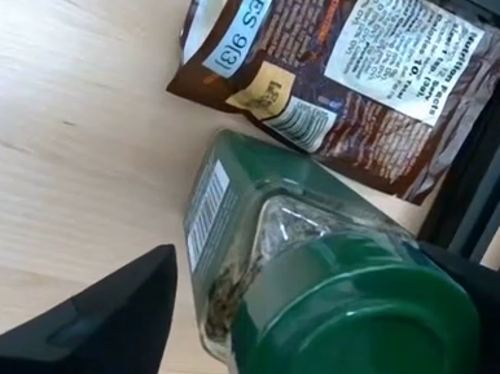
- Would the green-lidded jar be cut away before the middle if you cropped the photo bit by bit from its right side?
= yes
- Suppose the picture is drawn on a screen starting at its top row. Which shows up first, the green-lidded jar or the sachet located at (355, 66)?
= the sachet
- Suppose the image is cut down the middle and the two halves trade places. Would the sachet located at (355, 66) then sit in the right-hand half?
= no
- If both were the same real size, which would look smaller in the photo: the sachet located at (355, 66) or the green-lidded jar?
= the sachet
